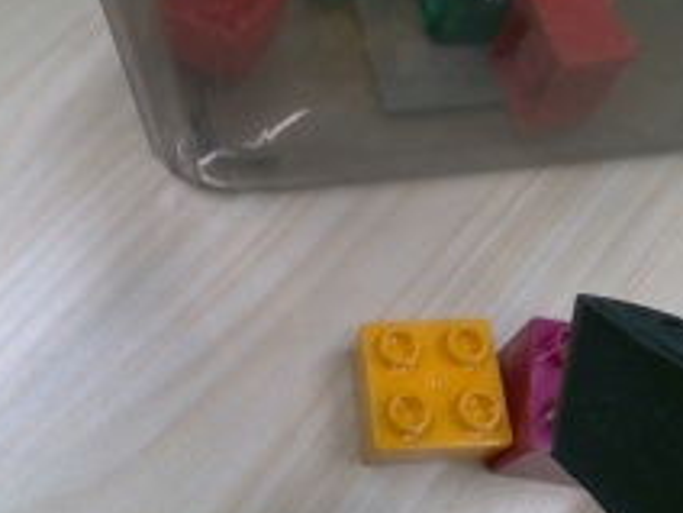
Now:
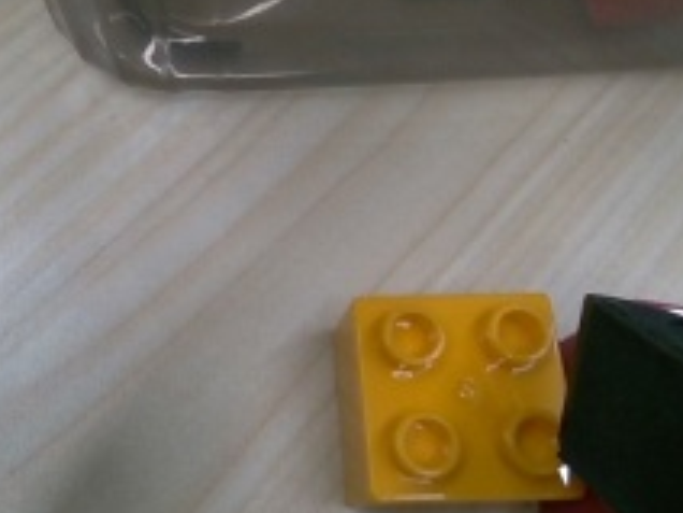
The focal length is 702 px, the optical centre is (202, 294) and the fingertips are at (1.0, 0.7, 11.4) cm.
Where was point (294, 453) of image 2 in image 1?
[329, 431]
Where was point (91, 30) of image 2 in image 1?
[175, 151]
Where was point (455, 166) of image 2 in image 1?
[430, 236]
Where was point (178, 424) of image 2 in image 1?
[251, 415]
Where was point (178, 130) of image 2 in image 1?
[239, 220]
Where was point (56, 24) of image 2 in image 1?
[151, 147]
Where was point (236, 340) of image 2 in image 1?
[287, 358]
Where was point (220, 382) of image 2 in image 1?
[278, 387]
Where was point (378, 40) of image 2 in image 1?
[372, 152]
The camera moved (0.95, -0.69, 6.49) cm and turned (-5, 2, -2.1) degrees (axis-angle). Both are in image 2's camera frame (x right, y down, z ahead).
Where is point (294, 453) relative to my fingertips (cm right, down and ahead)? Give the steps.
Same point in image 1: (329, 431)
Lens distortion: small
Corrected for the turn = (329, 431) rotated by (5, -2, 2.1) degrees = (298, 372)
Parallax in y = 372 - 453 = -81 px
Pixels from centre = 372 - 294 = 78 px
Depth = (focal length * move down - pixels from centre * move ahead) / parallax = (702 * (-0.69) - 78 * 6.49) / (-81) = (-484.38 - 506.22) / (-81) = -990.6 / (-81) = 12.2 cm
Right of the camera = (x - centre x) * depth / focal length = (294 - 202) * 12.2 / 702 = 1.6 cm
Down from the camera = (y - centre y) * depth / focal length = (453 - 294) * 12.2 / 702 = 2.8 cm
Offset = (right, down, depth) - fingertips = (1.6, 2.8, 12.2) - (1.0, 0.7, 11.4) = (0.6, 2.1, 0.8) cm
If I closed now, would that point be between the fingertips? no
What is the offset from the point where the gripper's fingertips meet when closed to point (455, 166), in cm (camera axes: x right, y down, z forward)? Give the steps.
Same point in image 1: (430, 236)
Lens distortion: small
Corrected for the turn = (430, 236) rotated by (5, -2, 2.1) degrees = (409, 183)
Parallax in x = 409 - 455 = -46 px
Pixels from centre = 409 - 202 = 207 px
Depth = (focal length * move right - pixels from centre * move ahead) / parallax = (702 * 0.95 - 207 * 6.49) / (-46) = (666.9 - 1343.43) / (-46) = -676.53 / (-46) = 14.7 cm
Right of the camera = (x - centre x) * depth / focal length = (455 - 202) * 14.7 / 702 = 5.3 cm
Down from the camera = (y - centre y) * depth / focal length = (166 - 294) * 14.7 / 702 = -2.7 cm
Offset = (right, down, depth) - fingertips = (5.3, -2.7, 14.7) - (1.0, 0.7, 11.4) = (4.3, -3.4, 3.3) cm
If I closed now, would that point be between the fingertips? no
